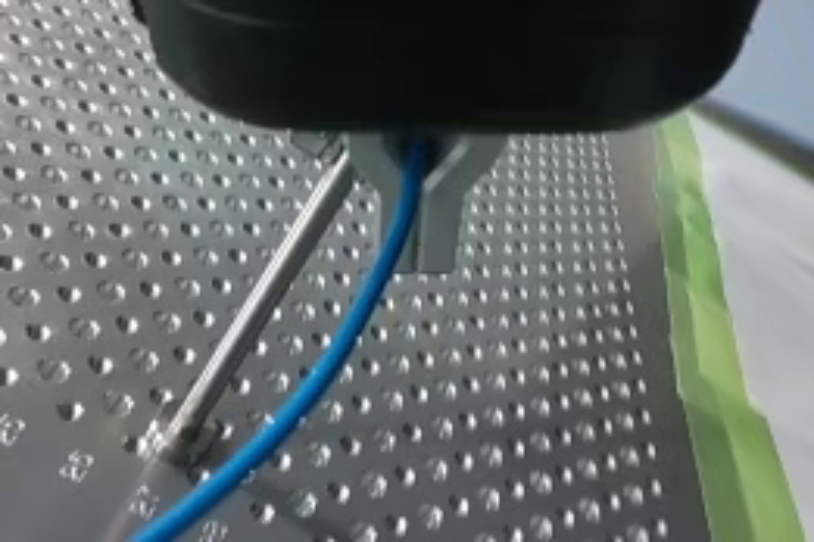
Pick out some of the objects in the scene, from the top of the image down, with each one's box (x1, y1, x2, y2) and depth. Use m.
green tape: [658, 115, 805, 542], 0.387 m
metal rod: [162, 150, 352, 449], 0.222 m

